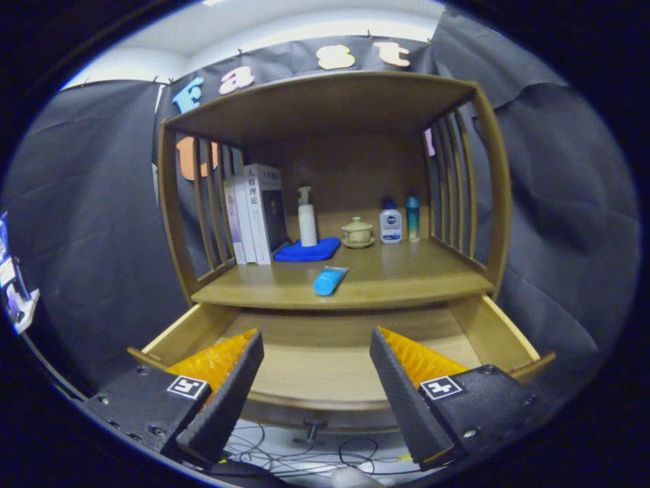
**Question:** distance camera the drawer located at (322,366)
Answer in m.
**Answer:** 0.289 m

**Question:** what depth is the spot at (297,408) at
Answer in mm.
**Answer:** 203 mm

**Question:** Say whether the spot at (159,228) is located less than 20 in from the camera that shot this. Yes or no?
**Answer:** no

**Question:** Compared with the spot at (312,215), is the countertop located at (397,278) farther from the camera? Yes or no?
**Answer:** no

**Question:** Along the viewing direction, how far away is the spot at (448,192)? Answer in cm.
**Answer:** 42.3 cm

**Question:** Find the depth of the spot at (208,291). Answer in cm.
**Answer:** 36.1 cm

